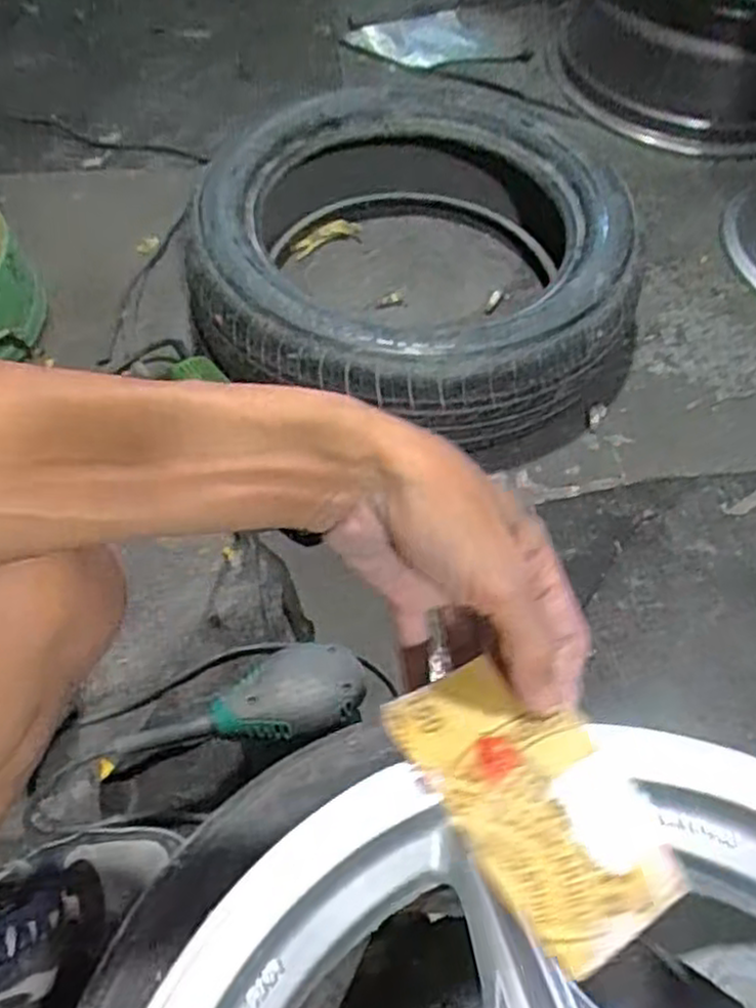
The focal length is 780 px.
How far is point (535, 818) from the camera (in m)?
0.288
